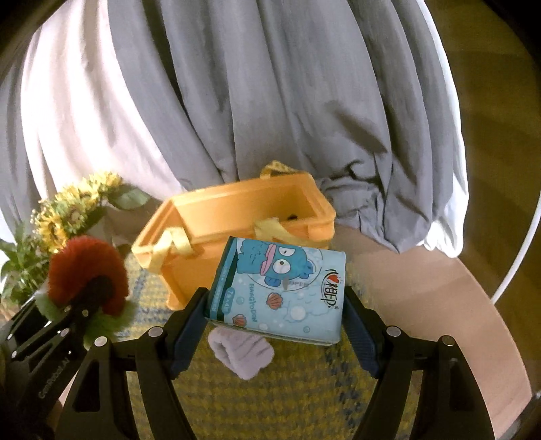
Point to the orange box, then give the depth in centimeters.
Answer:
(183,217), 41.1 centimeters

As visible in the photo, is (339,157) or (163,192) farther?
(163,192)

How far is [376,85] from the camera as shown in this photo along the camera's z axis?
0.855ft

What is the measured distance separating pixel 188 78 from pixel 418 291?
584 millimetres

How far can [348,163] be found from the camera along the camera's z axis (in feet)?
1.422

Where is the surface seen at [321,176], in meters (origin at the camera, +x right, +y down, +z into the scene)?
(0.118, -0.142, 0.501)

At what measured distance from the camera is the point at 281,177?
0.397 meters

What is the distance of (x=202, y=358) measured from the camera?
0.810 feet

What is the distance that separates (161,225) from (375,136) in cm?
42.0

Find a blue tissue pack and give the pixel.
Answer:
(281,288)

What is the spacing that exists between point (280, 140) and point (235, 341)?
0.361 meters

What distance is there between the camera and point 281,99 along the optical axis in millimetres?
347

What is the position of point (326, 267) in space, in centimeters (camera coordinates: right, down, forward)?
(2.8, 1.8, 10.6)

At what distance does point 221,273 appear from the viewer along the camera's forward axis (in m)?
0.108

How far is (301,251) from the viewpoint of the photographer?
0.371 ft

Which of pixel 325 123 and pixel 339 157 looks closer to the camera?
pixel 325 123

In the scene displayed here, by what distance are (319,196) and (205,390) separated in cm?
32.0

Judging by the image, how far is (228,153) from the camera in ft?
1.396

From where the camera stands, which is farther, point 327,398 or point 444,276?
point 444,276
